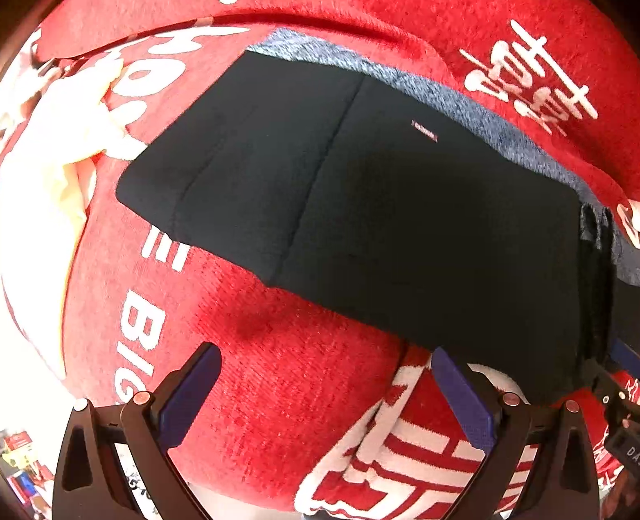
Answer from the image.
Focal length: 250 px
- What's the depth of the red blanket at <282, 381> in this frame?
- 0.14 m
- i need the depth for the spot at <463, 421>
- 0.07 m
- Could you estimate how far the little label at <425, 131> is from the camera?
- 0.15 m
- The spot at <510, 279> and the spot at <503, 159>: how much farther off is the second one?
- 0.02 m
